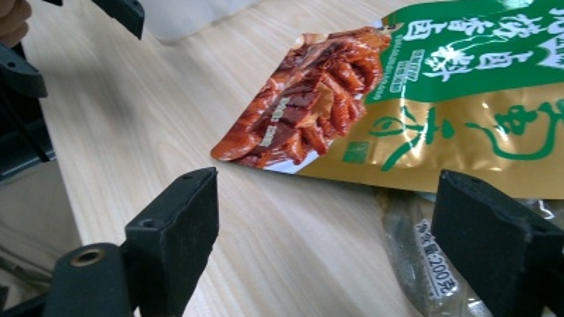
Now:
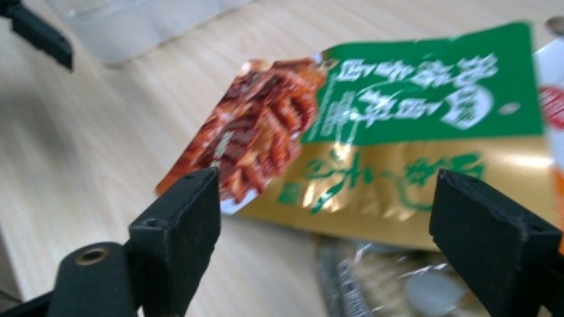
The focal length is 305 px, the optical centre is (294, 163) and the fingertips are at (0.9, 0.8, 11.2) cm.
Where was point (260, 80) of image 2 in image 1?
[316, 49]
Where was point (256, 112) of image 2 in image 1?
[314, 77]
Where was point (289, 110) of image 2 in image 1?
[351, 73]
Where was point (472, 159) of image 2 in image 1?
out of view
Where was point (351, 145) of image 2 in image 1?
[425, 100]
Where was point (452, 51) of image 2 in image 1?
[538, 3]
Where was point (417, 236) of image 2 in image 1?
[518, 187]
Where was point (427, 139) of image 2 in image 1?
[521, 87]
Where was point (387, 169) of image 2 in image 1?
[472, 120]
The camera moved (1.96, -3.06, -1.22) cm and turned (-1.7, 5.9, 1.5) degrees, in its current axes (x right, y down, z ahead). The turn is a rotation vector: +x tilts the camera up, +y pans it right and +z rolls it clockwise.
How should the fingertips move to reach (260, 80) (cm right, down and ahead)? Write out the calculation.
Match in image 1: (316, 49)
Lens distortion: small
With the camera's turn undone = (316, 49) rotated by (1.7, -5.9, -1.5) degrees = (281, 39)
Disparity in y = 39 - 80 = -41 px
Pixels from centre = 39 - 163 = -124 px
Depth = (focal length · move down - pixels from centre · move ahead) / disparity = (305 · (-3.06) - (-124) · (-1.22)) / (-41) = (-933.3 - 151.28) / (-41) = -1084.58 / (-41) = 26.5 cm
Right of the camera = (x - centre x) · depth / focal length = (260 - 294) · 26.5 / 305 = -3.0 cm
Down from the camera = (y - centre y) · depth / focal length = (80 - 163) · 26.5 / 305 = -7.2 cm
Offset = (right, down, depth) - fingertips = (-3.0, -7.2, 26.5) - (0.9, 0.8, 11.2) = (-3.9, -8.0, 15.3) cm
Between the fingers? no
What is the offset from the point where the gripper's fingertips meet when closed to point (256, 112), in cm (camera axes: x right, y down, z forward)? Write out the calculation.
Match in image 1: (314, 77)
Lens distortion: small
With the camera's turn undone = (314, 77) rotated by (1.7, -5.9, -1.5) degrees = (280, 67)
Disparity in y = 67 - 112 = -45 px
Pixels from centre = 67 - 163 = -96 px
Depth = (focal length · move down - pixels from centre · move ahead) / disparity = (305 · (-3.06) - (-96) · (-1.22)) / (-45) = (-933.3 - 117.12) / (-45) = -1050.42 / (-45) = 23.3 cm
Right of the camera = (x - centre x) · depth / focal length = (256 - 294) · 23.3 / 305 = -2.9 cm
Down from the camera = (y - centre y) · depth / focal length = (112 - 163) · 23.3 / 305 = -3.9 cm
Offset = (right, down, depth) - fingertips = (-2.9, -3.9, 23.3) - (0.9, 0.8, 11.2) = (-3.8, -4.7, 12.1) cm
Between the fingers? no
